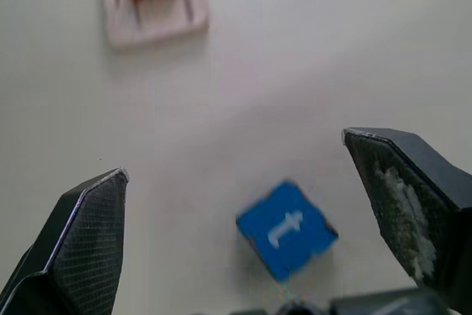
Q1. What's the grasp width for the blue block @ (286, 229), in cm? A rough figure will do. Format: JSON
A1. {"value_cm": 3}

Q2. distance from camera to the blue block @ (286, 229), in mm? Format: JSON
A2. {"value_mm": 136}

